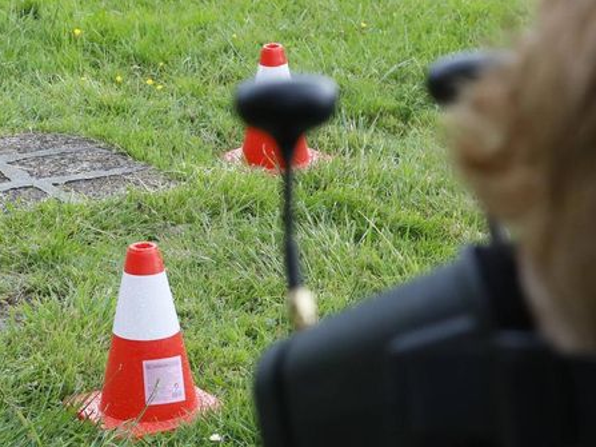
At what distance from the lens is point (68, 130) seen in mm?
5371

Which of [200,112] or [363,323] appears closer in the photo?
[363,323]

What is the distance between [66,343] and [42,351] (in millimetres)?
59

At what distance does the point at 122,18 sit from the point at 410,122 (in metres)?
1.56

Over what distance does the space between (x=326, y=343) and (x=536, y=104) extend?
0.81 feet

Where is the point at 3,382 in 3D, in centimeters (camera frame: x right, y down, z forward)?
(-66, 35, 342)

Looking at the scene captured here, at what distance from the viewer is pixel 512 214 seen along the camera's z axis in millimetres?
901

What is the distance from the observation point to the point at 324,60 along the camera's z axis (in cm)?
615

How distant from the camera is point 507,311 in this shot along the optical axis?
0.92 metres

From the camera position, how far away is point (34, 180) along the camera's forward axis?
4837 millimetres

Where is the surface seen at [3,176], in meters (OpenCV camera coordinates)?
(-0.93, -0.15, 4.87)

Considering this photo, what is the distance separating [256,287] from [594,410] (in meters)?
3.20

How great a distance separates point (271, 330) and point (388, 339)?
292 cm

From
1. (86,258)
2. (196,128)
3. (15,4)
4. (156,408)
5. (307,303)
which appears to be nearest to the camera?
(307,303)

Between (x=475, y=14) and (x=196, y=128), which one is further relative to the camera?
(x=475, y=14)

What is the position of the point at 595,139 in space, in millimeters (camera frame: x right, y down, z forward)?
(150, -43, 810)

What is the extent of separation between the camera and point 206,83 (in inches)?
233

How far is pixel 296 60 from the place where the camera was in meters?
6.16

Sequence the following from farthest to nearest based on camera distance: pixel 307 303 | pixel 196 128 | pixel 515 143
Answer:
pixel 196 128 > pixel 307 303 > pixel 515 143

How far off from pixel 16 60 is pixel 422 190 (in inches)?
80.4

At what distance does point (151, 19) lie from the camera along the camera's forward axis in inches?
258

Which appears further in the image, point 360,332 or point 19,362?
point 19,362

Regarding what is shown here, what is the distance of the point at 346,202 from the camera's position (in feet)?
15.2
